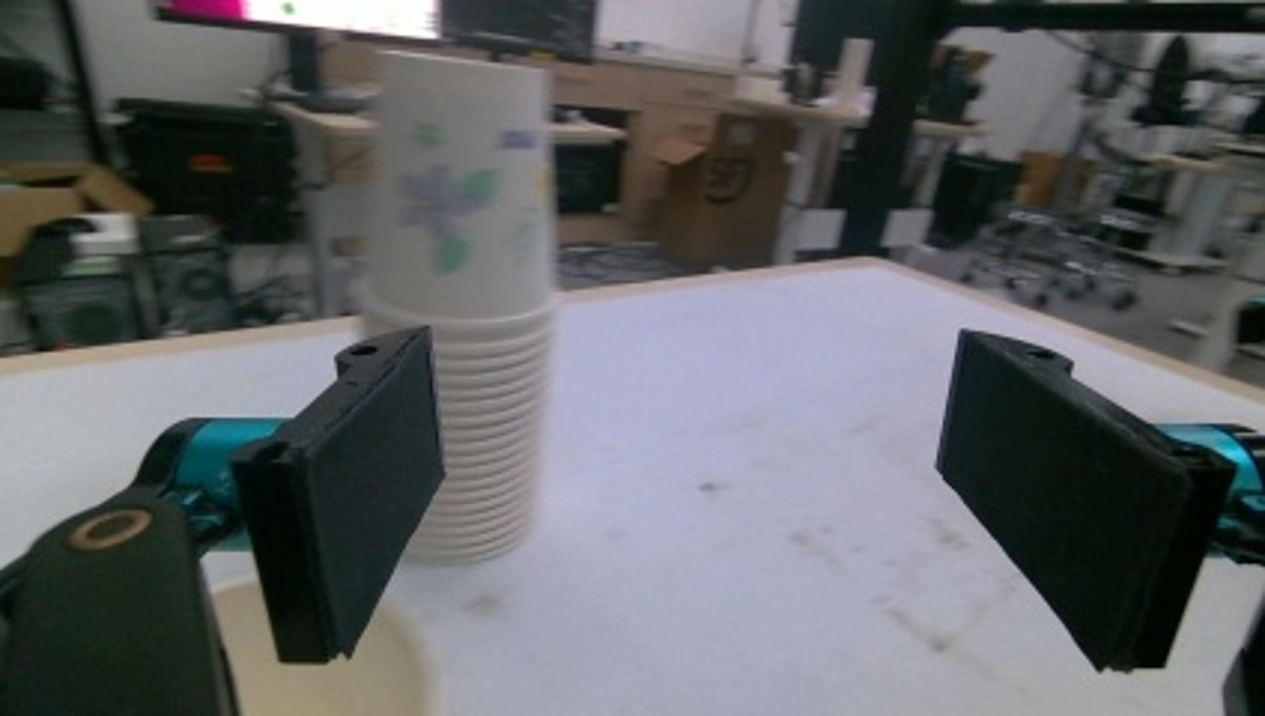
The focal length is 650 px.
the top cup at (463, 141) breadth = 5.6 centimetres
